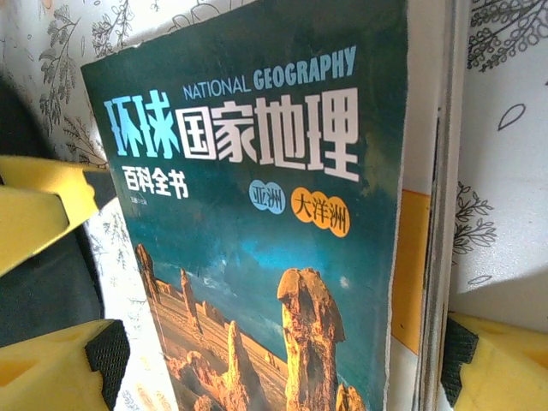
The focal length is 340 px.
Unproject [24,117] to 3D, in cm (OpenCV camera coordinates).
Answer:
(-18.5, -6.4, 24.2)

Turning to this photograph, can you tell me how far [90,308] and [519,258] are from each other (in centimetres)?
30.0

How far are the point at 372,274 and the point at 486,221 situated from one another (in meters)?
0.03

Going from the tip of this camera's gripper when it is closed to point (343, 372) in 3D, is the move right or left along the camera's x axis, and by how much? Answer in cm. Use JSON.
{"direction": "right", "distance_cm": 1.9}

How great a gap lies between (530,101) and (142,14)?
132 millimetres

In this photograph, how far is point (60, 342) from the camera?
0.08 metres

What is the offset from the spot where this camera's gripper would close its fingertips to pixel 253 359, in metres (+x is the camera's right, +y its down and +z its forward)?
(-0.010, 0.027, 0.042)

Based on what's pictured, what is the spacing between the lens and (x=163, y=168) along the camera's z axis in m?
0.14

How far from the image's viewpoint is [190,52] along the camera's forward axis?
0.347ft

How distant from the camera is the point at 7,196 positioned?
109mm

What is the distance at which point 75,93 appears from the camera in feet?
0.62

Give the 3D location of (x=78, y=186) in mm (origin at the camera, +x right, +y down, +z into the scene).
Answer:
(-112, -11, 187)

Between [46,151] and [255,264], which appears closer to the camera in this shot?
[255,264]

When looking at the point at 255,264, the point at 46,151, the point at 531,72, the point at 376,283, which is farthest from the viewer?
the point at 46,151

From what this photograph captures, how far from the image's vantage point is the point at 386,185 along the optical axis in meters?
0.07

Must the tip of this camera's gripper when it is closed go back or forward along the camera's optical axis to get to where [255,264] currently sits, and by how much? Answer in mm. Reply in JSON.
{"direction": "forward", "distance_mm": 22}

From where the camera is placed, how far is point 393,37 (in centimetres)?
6.4

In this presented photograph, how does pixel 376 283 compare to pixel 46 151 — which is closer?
pixel 376 283

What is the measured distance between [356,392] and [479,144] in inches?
3.04

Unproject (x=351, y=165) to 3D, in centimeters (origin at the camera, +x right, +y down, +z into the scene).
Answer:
(1.8, -0.9, 7.9)

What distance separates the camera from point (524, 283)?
75mm

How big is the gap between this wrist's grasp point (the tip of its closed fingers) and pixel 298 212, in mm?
34

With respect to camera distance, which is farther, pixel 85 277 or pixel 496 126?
pixel 85 277

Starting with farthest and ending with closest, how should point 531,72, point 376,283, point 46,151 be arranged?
1. point 46,151
2. point 376,283
3. point 531,72

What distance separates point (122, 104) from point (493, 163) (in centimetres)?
13.8

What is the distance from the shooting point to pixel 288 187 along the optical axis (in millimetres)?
94

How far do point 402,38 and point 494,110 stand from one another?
0.081 ft
